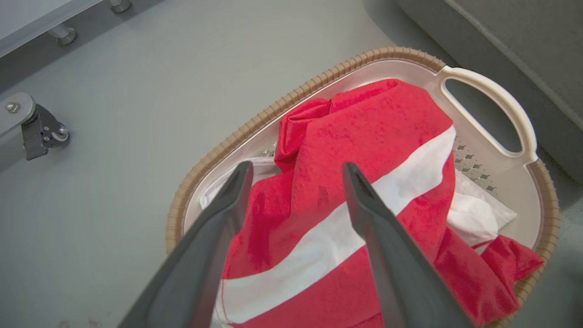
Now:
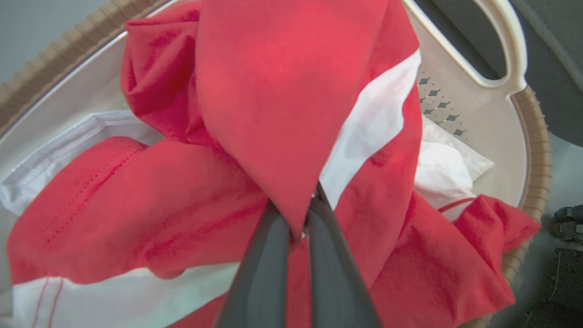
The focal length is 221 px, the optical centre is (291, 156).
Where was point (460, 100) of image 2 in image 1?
[490, 164]
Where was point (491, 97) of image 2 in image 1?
[512, 164]
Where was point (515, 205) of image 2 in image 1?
[530, 246]
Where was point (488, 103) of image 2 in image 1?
[511, 169]
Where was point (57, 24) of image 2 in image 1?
[191, 86]
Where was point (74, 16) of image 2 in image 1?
[203, 81]
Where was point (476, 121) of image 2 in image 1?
[503, 181]
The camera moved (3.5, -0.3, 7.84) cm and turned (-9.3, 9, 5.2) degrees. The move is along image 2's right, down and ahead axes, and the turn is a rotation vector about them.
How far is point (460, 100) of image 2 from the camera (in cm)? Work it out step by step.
Match in image 1: (490, 164)
Lens distortion: too large to triangulate
Depth by eye ~ 16.3 cm
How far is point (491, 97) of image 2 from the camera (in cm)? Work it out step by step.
Match in image 1: (512, 164)
Lens distortion: too large to triangulate
Depth by eye ~ 14.7 cm
